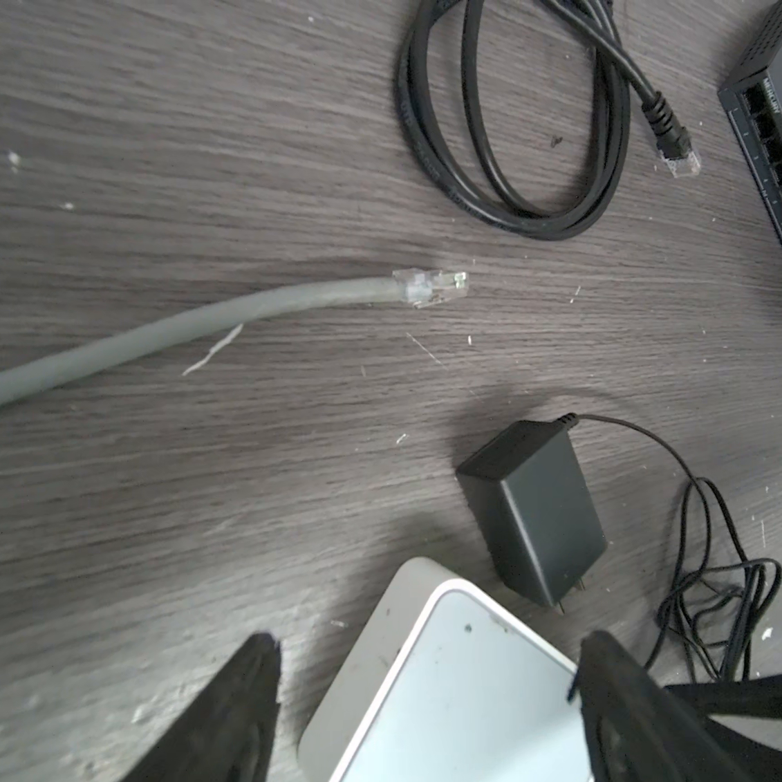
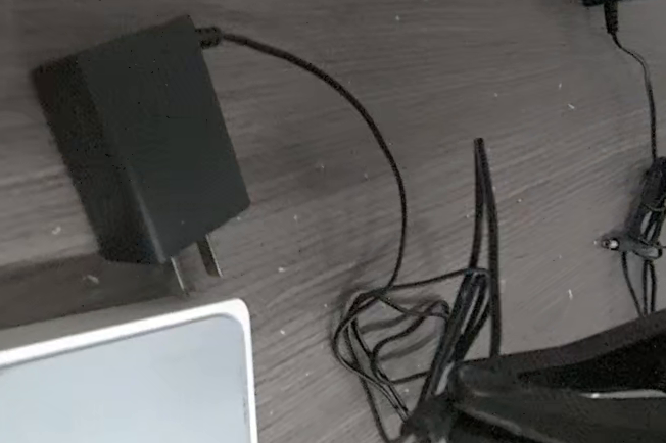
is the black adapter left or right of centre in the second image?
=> Left
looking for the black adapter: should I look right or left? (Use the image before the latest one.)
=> Right
